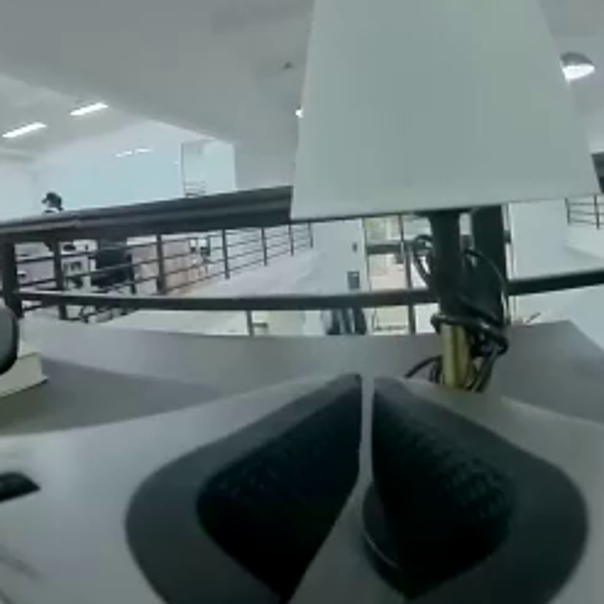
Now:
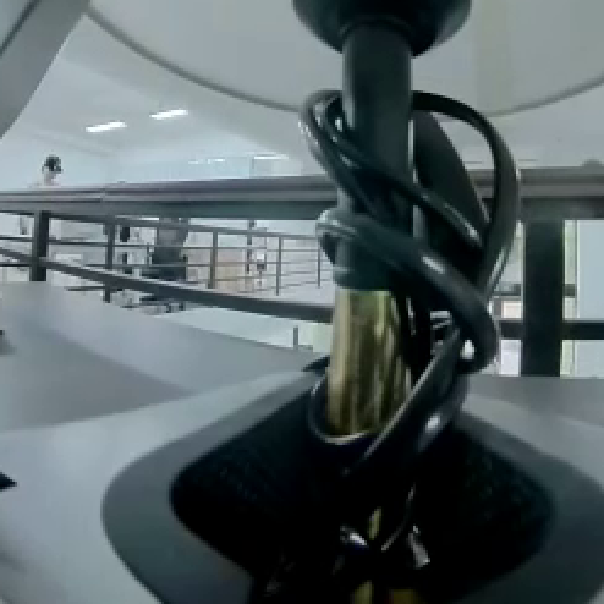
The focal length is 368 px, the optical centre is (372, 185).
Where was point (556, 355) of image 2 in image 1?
[506, 311]
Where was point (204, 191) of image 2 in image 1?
[184, 210]
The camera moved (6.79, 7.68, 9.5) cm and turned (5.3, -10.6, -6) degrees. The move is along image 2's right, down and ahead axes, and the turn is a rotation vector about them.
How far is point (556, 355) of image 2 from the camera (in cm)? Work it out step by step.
In image 1: (506, 311)
Lens distortion: too large to triangulate
Depth ≈ 46.2 cm
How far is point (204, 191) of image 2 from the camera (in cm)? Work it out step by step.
In image 1: (184, 210)
Lens distortion: too large to triangulate
Depth ≈ 69.7 cm
